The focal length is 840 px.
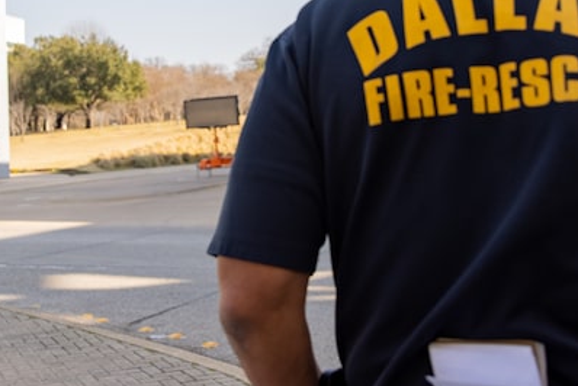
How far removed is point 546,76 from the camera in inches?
51.7

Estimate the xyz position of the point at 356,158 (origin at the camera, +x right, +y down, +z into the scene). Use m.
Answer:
(0.11, -0.06, 1.42)

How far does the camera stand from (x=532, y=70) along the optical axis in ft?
4.31

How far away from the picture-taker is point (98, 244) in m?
13.1

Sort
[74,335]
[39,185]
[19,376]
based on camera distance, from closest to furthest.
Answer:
1. [19,376]
2. [74,335]
3. [39,185]

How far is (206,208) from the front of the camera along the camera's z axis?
1809 cm

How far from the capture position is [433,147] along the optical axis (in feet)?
4.43

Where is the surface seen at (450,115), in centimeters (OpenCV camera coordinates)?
(26, -12, 134)

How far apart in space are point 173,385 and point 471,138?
435cm

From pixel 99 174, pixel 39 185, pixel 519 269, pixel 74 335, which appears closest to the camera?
pixel 519 269

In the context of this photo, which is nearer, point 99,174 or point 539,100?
point 539,100

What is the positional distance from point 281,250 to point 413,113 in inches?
12.5

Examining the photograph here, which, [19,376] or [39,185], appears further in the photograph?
[39,185]

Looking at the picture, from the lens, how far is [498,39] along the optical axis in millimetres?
1330

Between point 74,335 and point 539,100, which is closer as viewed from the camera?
point 539,100

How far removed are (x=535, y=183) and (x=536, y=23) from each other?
10.3 inches

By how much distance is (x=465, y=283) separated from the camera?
4.31ft

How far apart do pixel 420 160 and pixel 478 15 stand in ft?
0.83

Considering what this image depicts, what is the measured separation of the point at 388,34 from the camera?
138cm

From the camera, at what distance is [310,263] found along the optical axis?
4.87 feet

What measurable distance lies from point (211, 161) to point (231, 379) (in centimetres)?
2478

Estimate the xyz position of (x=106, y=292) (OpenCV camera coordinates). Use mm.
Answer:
(-1959, 1062, 9178)

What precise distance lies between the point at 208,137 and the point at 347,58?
149ft
